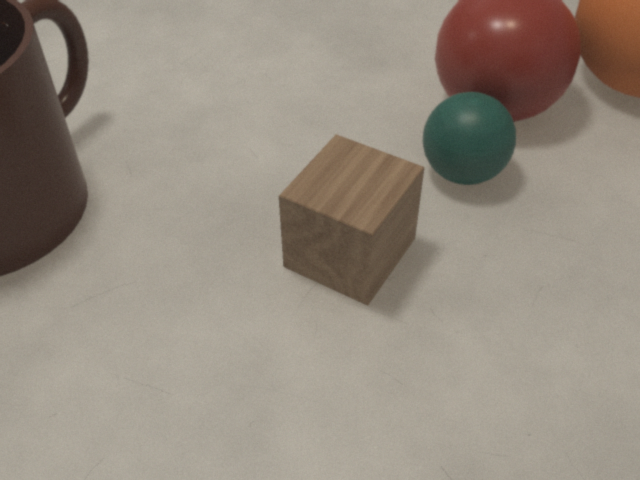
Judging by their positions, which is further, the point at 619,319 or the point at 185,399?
the point at 619,319

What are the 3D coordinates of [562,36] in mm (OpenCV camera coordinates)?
(113, -94, 334)

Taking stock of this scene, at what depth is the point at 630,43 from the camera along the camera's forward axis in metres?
0.349

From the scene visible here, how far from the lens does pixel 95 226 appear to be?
1.077ft

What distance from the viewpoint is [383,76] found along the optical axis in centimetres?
40.7

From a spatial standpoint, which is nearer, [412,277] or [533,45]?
[412,277]

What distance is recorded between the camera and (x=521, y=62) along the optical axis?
331mm

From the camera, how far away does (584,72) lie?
16.09 inches

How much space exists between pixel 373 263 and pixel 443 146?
7.4 cm

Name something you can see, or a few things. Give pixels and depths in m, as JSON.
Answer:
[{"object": "mug", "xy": [38, 134], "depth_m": 0.286}]

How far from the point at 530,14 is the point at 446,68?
0.150 ft

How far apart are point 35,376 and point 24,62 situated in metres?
0.119

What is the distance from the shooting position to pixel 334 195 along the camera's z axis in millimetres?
278

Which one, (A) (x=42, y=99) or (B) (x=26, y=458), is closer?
(B) (x=26, y=458)

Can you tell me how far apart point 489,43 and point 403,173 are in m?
0.091

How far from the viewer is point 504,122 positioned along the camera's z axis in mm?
318

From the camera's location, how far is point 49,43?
0.434m

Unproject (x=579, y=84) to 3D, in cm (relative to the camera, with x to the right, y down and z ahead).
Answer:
(14.5, -8.7, 40.1)
